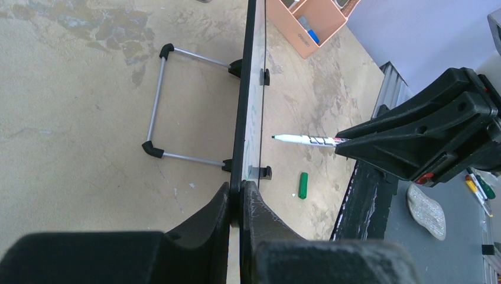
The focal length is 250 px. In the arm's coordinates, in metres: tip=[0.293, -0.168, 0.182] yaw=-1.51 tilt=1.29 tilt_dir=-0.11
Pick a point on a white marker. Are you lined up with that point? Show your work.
White marker: pixel (301, 139)
Where the gripper would land if it went straight down: (167, 219)
Gap right in the picture ≈ 0.102 m
Gap up in the picture ≈ 0.077 m
Picture right, in the arm's axes = (cos(yaw), sin(yaw)) = (cos(-1.51), sin(-1.51)) = (0.061, -0.998)
Picture up, in the arm's axes = (-sin(yaw), cos(yaw)) = (0.998, 0.061)
Move = gap right * picture right + gap up * picture up = 0.102 * (0.061, -0.998) + 0.077 * (0.998, 0.061) = (0.083, -0.097) m
Target = tip + move = (0.293, -0.168) + (0.083, -0.097) = (0.376, -0.265) m
Length of the move = sqrt(0.083^2 + (-0.097)^2) = 0.128 m
Lined up (within 0.02 m)? 0.128 >= 0.02, so no
